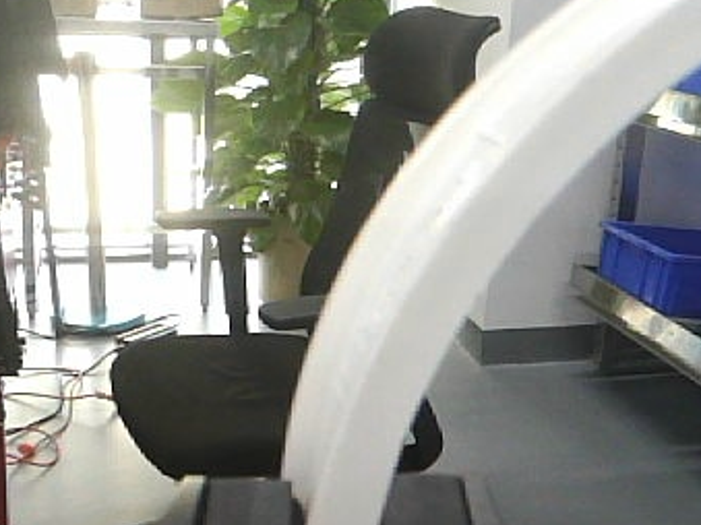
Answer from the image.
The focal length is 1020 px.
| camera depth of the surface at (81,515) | 2.09 metres |
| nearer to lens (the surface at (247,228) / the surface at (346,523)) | the surface at (346,523) |
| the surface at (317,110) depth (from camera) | 2.90 metres |
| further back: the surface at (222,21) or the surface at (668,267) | the surface at (222,21) |
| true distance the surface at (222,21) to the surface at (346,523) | 2.95 metres |
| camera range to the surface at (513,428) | 2.55 metres |
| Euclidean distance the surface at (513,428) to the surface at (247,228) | 0.95 metres |
